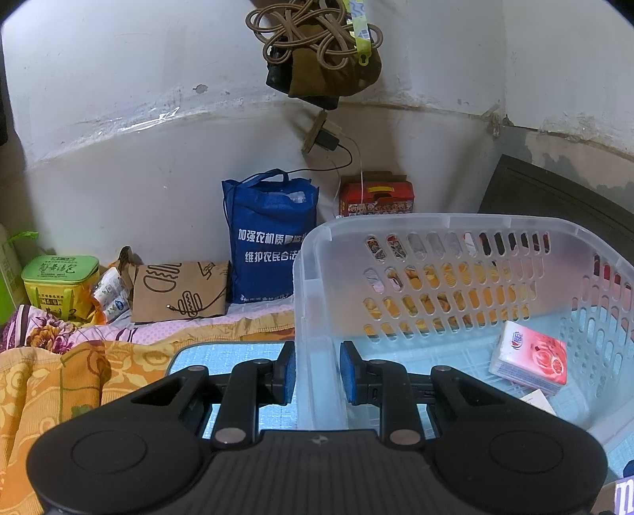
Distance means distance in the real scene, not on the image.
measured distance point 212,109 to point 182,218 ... 32.1 centimetres
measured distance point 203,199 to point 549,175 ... 118.0 centimetres
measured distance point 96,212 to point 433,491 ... 95.2 centimetres
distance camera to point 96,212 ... 67.0 centimetres
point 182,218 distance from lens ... 77.9 centimetres
